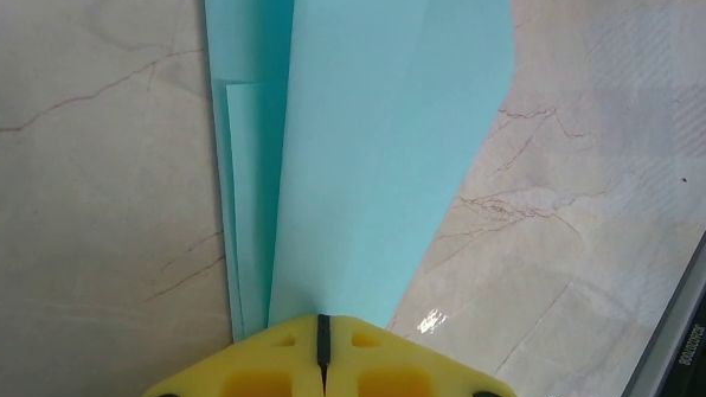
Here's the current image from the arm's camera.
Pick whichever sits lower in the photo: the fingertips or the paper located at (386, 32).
the fingertips
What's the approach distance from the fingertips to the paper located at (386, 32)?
0.039 m
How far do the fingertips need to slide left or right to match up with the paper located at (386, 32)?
0.014 m right
